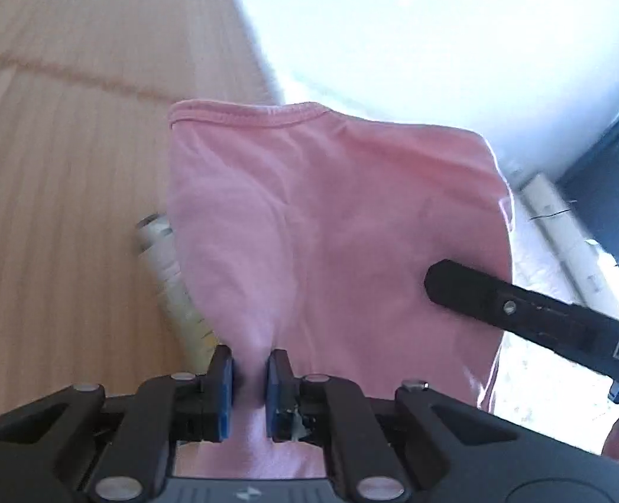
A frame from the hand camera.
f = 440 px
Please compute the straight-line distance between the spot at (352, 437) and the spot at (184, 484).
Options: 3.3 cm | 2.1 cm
3.3 cm
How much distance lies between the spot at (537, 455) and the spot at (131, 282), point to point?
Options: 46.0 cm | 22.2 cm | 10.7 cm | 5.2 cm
46.0 cm
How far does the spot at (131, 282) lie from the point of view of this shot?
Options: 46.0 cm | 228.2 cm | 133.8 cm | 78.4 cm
46.0 cm
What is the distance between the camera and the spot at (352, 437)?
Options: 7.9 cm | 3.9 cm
7.9 cm
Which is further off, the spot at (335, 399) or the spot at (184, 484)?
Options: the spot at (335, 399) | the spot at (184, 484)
the spot at (335, 399)
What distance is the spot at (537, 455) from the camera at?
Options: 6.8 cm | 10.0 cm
6.8 cm
